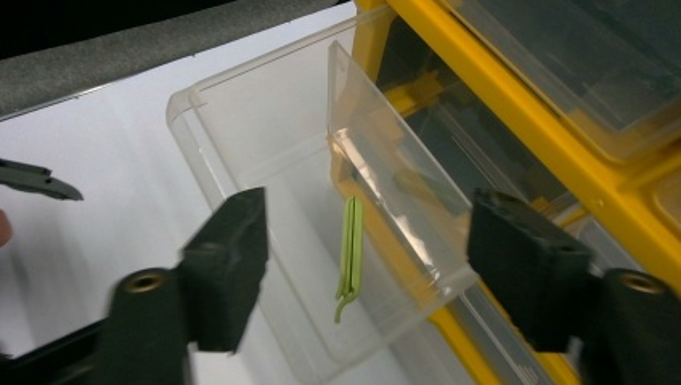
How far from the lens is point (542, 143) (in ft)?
0.405

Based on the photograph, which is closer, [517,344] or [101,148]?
[517,344]

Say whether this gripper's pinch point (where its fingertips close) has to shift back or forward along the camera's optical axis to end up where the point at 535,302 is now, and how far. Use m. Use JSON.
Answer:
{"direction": "back", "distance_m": 0.041}

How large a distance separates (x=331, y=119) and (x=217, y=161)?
8.7cm

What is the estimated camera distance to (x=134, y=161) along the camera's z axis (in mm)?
335

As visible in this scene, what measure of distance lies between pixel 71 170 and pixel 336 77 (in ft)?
0.975

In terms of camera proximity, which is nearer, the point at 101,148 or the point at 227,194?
the point at 227,194

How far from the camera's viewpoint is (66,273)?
28.7cm

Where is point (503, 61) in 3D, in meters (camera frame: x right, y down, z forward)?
(0.062, -0.049, 0.131)

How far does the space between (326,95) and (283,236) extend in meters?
0.164

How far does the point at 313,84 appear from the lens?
0.175 metres

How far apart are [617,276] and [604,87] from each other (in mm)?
70

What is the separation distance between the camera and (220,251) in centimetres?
6.7

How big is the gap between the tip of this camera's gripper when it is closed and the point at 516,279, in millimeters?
48

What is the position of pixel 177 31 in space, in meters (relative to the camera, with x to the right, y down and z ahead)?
(-0.509, -0.504, 1.087)

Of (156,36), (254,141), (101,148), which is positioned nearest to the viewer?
(254,141)

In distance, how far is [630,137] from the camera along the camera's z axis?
106 millimetres

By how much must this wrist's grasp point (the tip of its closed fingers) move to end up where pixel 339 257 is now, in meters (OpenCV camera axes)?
(-0.009, 0.052, 0.199)

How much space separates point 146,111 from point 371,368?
1.073 ft

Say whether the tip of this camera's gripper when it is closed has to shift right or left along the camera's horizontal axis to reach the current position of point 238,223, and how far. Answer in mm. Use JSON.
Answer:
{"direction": "left", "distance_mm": 31}

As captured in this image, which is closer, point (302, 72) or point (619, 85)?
point (619, 85)

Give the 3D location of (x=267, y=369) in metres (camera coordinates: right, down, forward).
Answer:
(-0.056, 0.138, 0.269)

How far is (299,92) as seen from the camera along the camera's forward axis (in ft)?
0.573

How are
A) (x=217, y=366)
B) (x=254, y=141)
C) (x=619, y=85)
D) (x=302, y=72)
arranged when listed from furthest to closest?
(x=217, y=366) → (x=254, y=141) → (x=302, y=72) → (x=619, y=85)

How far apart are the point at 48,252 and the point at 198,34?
3.233ft

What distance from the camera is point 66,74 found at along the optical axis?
0.994 metres

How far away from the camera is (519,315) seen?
7.7cm
